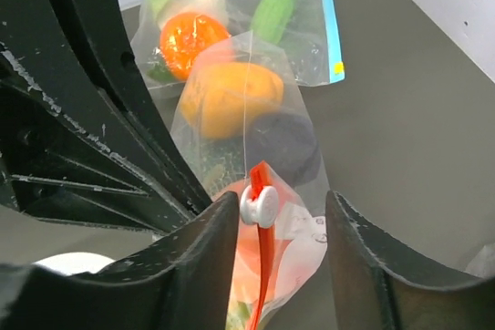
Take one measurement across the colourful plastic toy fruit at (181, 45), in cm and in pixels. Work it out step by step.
Real size ≈ 7.0 cm
Edges: (166, 61), (210, 17)
Apparent size = sqrt((210 - 166)^2 + (61 - 17)^2) = 62 px
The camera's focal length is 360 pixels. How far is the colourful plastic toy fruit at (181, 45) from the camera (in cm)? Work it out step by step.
Depth = focal length * real size / apparent size = 360 * 7.0 / 62 = 40.6 cm
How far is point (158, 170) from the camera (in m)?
0.134
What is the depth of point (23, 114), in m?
0.121
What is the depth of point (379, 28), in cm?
54.7
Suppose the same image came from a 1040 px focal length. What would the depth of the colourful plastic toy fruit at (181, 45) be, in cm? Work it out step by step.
Depth = focal length * real size / apparent size = 1040 * 7.0 / 62 = 117.4 cm
